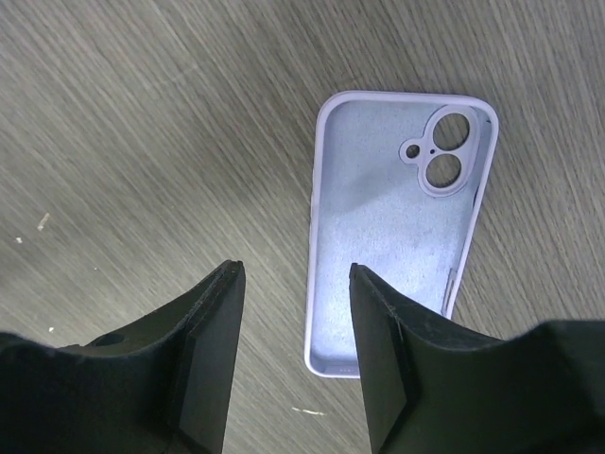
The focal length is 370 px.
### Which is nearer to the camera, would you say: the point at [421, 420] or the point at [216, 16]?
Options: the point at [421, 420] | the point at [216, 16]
the point at [421, 420]

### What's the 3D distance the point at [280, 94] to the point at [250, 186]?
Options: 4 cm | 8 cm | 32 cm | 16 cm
4 cm

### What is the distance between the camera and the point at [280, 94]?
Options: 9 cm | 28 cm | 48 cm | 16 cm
16 cm

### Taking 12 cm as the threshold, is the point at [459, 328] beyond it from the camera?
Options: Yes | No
No

